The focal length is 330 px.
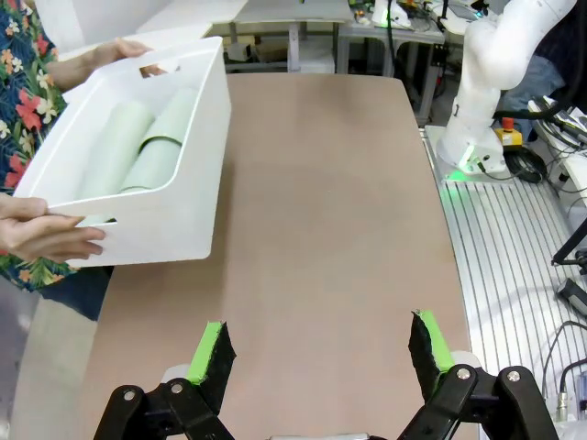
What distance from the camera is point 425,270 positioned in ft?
1.729

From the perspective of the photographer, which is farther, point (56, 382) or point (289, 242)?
point (56, 382)

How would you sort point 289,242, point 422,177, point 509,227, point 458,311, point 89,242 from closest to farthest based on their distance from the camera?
1. point 89,242
2. point 458,311
3. point 289,242
4. point 422,177
5. point 509,227

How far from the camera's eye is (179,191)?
1.003ft

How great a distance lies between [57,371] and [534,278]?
76.77 inches

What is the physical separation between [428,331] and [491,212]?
82.0cm

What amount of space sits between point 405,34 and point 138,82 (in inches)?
66.44

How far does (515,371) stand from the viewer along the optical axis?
8.2 centimetres

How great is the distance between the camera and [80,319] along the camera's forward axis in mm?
1422

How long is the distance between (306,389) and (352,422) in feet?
0.260

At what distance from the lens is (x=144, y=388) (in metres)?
0.418

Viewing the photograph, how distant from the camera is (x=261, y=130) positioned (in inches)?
29.85

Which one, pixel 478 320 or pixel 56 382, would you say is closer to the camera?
pixel 478 320

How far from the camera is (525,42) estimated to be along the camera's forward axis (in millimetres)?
511

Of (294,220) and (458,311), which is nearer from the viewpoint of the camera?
(458,311)

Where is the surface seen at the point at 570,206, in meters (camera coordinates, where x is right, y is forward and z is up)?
(0.856, 0.775, 0.061)

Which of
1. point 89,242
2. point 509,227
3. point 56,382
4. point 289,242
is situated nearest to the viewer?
point 89,242

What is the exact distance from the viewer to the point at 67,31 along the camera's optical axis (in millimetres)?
1259

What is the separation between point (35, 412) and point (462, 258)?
1.928 metres

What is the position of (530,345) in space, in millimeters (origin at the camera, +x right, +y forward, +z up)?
(507, 556, -256)

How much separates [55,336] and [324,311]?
162.0 centimetres

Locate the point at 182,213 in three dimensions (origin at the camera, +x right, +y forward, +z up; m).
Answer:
(-0.112, 0.320, 0.013)

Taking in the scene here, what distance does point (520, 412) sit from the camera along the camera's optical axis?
6.6 cm
